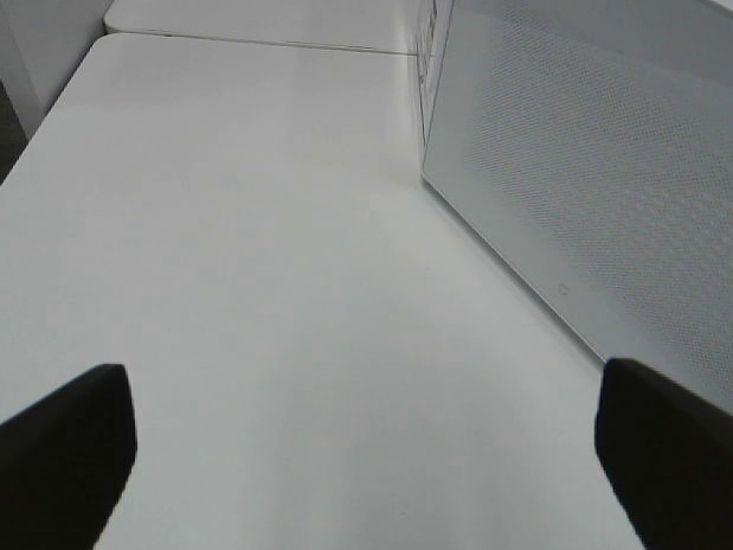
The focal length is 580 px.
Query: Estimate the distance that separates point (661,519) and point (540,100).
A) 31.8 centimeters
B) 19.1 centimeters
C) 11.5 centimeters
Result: A)
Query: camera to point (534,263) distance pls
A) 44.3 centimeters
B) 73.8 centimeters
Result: A)
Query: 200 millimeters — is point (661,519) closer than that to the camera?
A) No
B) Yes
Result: B)
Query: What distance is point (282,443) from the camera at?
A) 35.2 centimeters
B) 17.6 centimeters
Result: A)
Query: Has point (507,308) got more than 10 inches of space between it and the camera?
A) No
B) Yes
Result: B)
